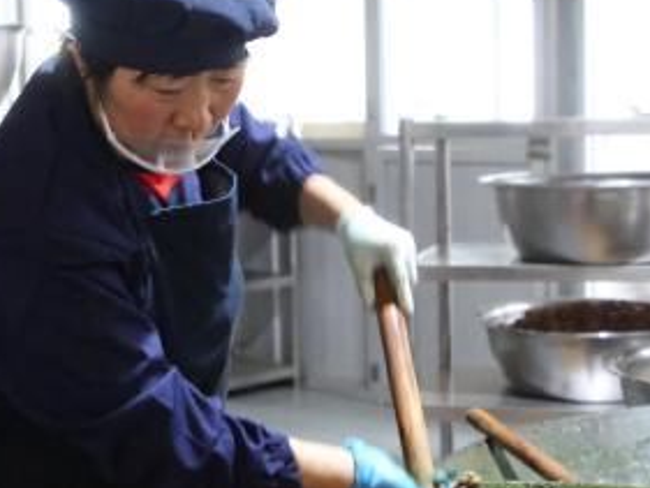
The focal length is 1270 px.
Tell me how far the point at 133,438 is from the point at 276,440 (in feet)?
0.51

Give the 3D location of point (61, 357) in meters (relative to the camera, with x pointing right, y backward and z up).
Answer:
(-0.28, -1.34, -0.12)

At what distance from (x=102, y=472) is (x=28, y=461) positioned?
0.49 feet

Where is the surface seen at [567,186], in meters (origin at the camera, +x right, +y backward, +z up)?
(0.61, -3.23, 0.14)

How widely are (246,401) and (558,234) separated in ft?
11.4

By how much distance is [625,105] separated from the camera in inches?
230

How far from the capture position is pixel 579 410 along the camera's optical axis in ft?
10.9

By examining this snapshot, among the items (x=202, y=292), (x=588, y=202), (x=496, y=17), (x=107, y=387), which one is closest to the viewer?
(x=107, y=387)

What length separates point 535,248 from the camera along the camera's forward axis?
3.38 meters

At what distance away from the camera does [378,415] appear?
6.11 metres

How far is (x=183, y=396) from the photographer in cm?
137

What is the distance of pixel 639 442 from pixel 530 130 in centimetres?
179

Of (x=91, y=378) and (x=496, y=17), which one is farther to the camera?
(x=496, y=17)

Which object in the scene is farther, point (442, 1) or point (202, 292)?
point (442, 1)

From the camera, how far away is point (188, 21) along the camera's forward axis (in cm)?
134

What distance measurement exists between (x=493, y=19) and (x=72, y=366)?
4786mm

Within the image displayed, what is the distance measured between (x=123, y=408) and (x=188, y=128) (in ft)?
1.15

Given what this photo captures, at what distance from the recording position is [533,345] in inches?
136

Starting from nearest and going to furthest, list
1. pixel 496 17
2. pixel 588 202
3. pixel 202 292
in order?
pixel 202 292
pixel 588 202
pixel 496 17

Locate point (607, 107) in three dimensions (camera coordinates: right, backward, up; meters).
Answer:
(1.20, -5.49, 0.58)

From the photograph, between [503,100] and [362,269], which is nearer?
[362,269]

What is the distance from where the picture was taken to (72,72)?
155 cm

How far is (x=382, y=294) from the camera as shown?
71.8 inches
